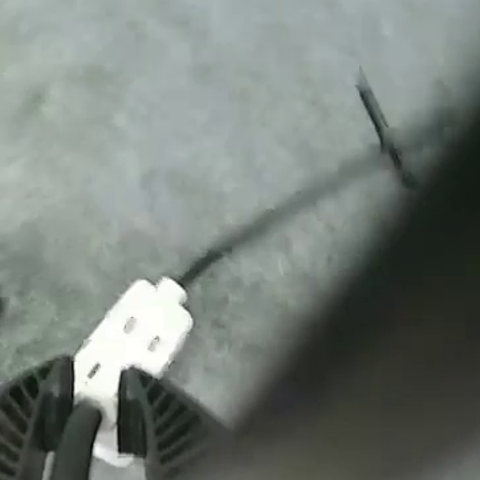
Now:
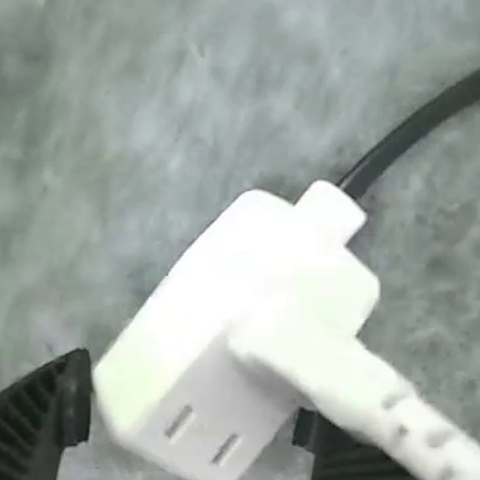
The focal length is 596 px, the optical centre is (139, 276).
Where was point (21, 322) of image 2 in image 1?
[24, 360]
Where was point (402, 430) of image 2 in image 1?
[180, 360]
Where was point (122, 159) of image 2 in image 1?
[72, 280]
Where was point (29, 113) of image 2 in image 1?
[31, 262]
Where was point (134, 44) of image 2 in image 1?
[76, 233]
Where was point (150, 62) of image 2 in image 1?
[83, 240]
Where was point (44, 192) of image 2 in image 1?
[37, 296]
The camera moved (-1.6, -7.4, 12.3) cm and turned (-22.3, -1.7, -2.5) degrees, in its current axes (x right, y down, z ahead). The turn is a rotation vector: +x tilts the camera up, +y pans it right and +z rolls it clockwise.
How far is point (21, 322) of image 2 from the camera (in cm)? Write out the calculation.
Match in image 1: (24, 360)
Lens distortion: small
With the camera's turn undone = (24, 360) rotated by (22.3, 1.7, 2.5) degrees = (42, 120)
Disparity in y = 120 - 322 = -202 px
Pixels from centre = 120 - 276 = -156 px
Depth = (focal length · move down - pixels from centre · move ahead) / disparity = (596 · (-7.4) - (-156) · 12.3) / (-202) = (-4410.4 - (-1918.8)) / (-202) = -2491.6 / (-202) = 12.3 cm
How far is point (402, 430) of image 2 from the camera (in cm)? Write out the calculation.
Match in image 1: (180, 360)
Lens distortion: small
With the camera's turn undone = (180, 360) rotated by (22.3, 1.7, 2.5) degrees = (200, 126)
Disparity in y = 126 - 430 = -304 px
Pixels from centre = 126 - 276 = -150 px
Depth = (focal length · move down - pixels from centre · move ahead) / disparity = (596 · (-7.4) - (-150) · 12.3) / (-304) = (-4410.4 - (-1845)) / (-304) = -2565.4 / (-304) = 8.4 cm
